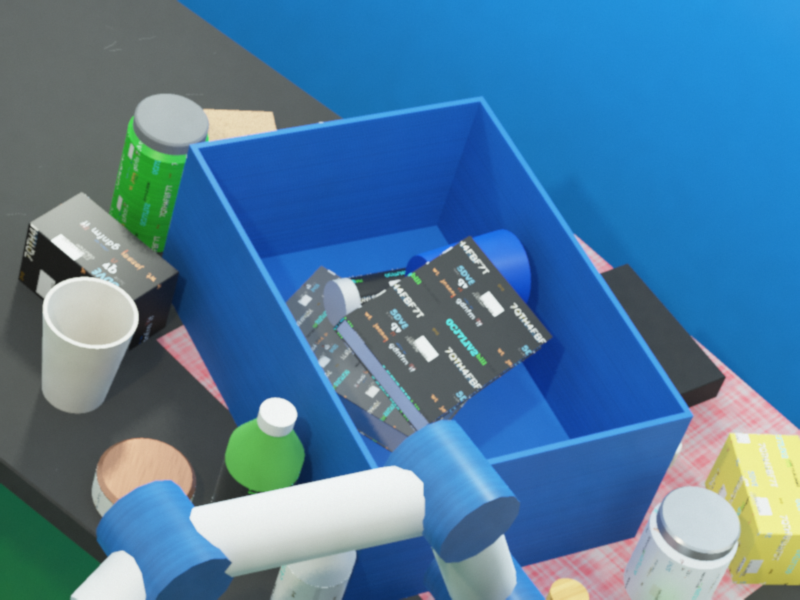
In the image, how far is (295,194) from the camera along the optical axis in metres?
2.418

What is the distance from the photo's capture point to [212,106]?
260.1cm

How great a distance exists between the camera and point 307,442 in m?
2.200

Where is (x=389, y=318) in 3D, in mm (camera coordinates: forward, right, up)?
(2257, -9, -16)

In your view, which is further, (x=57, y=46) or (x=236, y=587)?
(x=57, y=46)

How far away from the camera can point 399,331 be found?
2.255 metres

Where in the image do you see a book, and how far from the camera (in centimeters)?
(442, 333), 227.6 centimeters

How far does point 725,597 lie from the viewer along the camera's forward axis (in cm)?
232.2

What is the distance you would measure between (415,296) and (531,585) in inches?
12.66

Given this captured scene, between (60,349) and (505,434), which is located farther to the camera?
(505,434)

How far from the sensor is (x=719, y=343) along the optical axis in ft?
9.591

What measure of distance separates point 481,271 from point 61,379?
1.254ft

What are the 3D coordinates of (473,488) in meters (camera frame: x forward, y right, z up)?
(1.881, 0.053, -0.135)

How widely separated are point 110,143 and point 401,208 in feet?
0.947

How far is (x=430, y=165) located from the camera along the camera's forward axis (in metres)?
2.478

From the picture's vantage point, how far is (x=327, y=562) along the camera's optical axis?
211.6 centimetres

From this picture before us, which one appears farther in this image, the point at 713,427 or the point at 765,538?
the point at 713,427

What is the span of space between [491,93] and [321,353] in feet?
2.203
